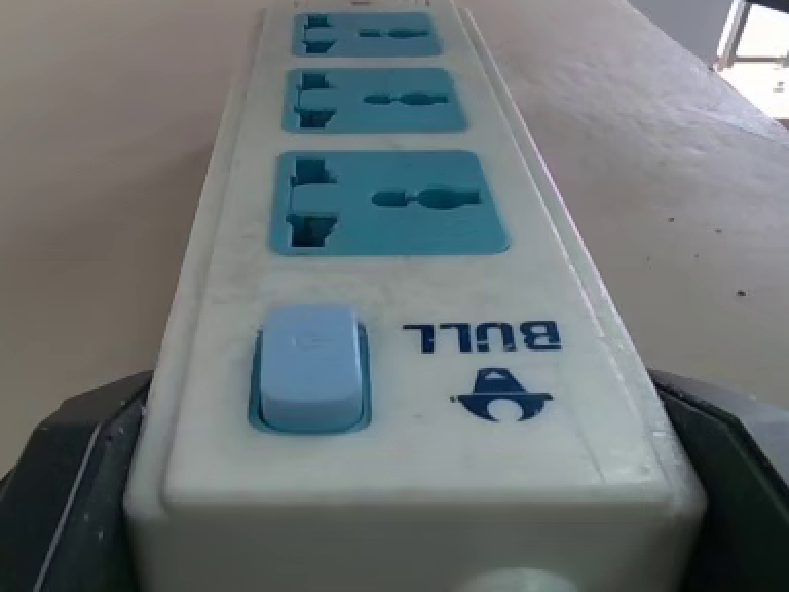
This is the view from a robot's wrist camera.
How far off is the blue switch from whoever took this picture? Round it. 3 inches.
Guess how far the power strip is from the lens. Round it. 3 inches.
